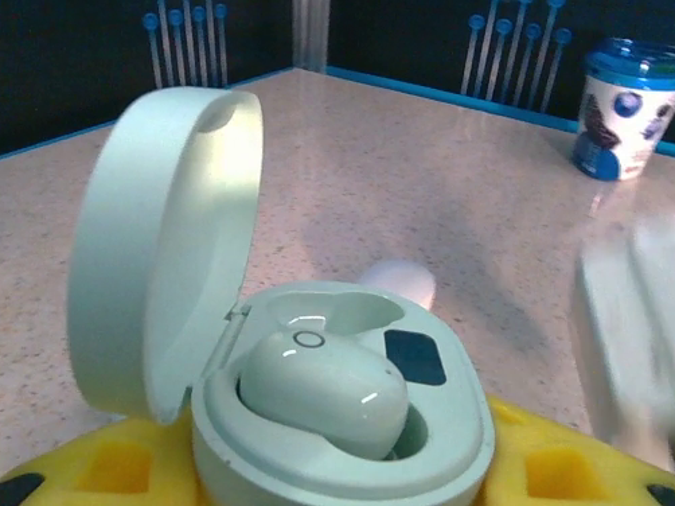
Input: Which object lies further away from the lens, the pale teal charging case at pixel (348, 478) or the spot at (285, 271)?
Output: spot at (285, 271)
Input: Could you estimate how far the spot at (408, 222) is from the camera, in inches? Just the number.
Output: 15.8
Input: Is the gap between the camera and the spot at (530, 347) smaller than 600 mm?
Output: yes
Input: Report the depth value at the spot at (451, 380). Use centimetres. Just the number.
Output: 7.3
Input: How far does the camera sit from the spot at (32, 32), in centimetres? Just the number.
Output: 47.6
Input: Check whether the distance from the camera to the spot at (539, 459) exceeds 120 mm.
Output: no
